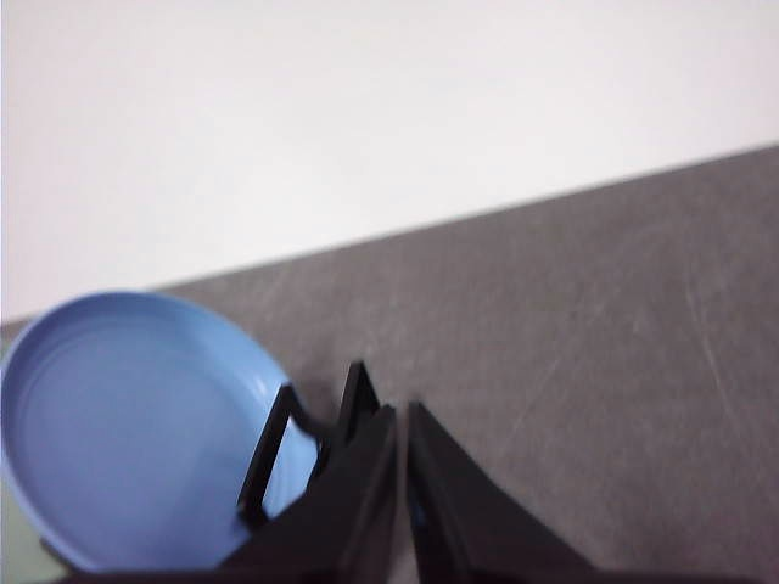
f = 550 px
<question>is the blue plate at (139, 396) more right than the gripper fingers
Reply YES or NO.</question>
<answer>NO</answer>
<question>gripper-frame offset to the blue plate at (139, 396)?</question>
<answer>6.3 inches left, 4.4 inches down and 7.5 inches forward</answer>
